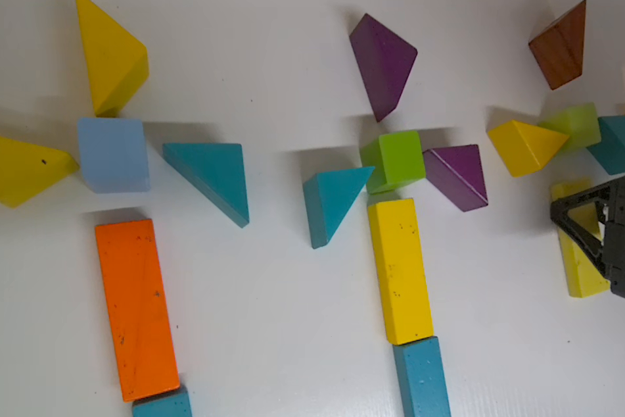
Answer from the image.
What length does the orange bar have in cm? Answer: 8.8 cm
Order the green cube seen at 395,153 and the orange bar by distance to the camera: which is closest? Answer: The orange bar
